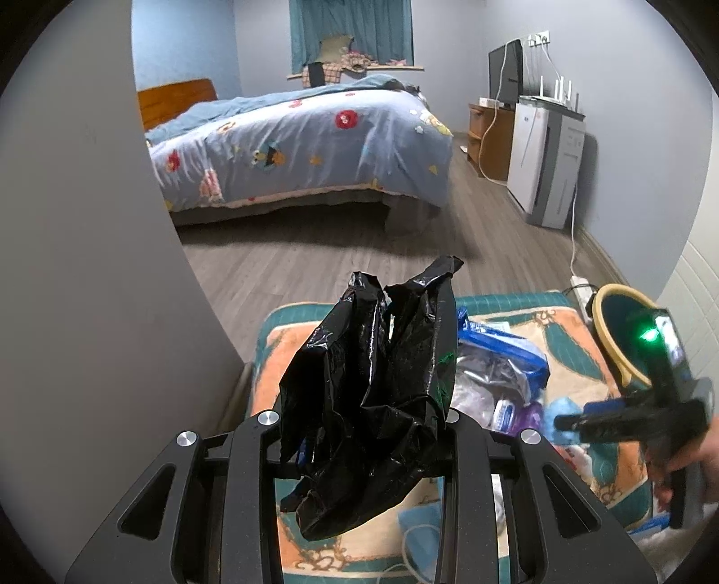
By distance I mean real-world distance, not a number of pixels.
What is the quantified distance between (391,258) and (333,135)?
0.470m

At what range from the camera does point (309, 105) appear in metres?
0.839

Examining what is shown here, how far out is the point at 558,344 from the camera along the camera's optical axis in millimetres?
336

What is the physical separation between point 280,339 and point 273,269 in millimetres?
590

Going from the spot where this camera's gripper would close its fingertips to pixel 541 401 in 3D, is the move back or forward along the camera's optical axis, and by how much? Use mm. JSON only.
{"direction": "forward", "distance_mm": 134}

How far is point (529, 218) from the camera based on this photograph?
110.0 centimetres

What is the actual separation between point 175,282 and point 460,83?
11.238 feet

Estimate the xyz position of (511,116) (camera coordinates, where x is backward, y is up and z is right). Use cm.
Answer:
(-124.6, 110.9, 92.8)

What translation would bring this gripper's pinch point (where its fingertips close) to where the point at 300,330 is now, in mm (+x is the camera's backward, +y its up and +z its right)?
(-260, -14, -86)

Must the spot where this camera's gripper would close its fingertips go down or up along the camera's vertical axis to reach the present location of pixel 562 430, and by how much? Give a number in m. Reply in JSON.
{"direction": "down", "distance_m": 0.096}

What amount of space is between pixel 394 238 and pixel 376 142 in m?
0.369

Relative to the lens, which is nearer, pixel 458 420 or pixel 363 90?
pixel 458 420

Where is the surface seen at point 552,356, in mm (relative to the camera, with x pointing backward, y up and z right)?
(-326, -86, 279)

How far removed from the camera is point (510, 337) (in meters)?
0.298

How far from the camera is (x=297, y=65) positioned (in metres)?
2.435

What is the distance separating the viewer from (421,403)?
0.075 meters

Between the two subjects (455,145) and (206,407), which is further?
(455,145)

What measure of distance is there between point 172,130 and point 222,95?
169.5 cm

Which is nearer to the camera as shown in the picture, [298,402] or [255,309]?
[298,402]

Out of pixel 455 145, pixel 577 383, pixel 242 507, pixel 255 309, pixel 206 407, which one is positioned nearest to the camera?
pixel 242 507

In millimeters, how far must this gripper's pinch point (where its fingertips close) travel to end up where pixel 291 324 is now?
291

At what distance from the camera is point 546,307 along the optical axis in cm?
38.1

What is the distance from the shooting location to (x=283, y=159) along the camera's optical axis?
2.935 ft

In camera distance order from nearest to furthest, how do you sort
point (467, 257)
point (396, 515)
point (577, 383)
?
point (396, 515) < point (577, 383) < point (467, 257)

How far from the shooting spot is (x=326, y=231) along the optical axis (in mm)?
1089

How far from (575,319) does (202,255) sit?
4.115 feet

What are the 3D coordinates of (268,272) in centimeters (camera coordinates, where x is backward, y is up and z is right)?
(-91.0, 8.1, -31.5)
